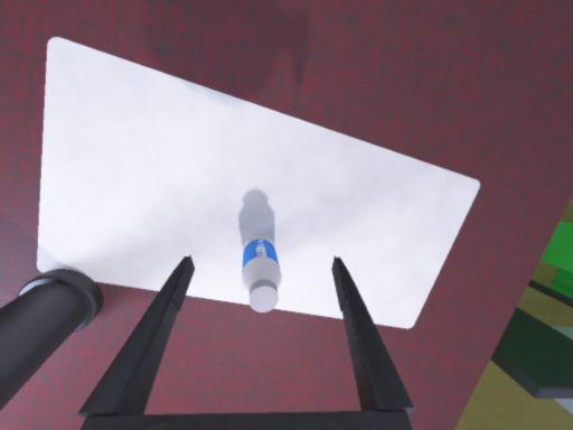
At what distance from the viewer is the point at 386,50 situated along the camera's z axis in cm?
30.0

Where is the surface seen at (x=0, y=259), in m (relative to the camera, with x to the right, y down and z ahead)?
(-0.365, 0.056, 0.297)

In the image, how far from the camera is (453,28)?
305 millimetres

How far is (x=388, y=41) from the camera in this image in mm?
297

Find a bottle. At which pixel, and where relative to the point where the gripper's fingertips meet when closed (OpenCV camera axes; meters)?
(261, 273), offset (-0.012, 0.032, 0.098)

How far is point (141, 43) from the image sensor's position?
0.850 ft

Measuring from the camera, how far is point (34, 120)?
263 millimetres

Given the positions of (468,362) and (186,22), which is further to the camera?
(468,362)

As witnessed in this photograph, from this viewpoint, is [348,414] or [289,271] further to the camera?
[289,271]

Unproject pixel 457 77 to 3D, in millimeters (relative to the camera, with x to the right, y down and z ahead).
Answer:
(237, -190, 323)

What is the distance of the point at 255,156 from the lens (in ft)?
1.016

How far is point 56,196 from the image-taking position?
28.7 centimetres

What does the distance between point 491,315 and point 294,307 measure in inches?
15.79

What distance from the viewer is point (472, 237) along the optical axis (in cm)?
40.1

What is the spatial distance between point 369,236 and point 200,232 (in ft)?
0.841

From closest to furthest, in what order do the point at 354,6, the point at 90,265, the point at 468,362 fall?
the point at 354,6 < the point at 90,265 < the point at 468,362

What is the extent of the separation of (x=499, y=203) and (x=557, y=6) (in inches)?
10.84

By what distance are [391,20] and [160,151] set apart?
0.332 meters
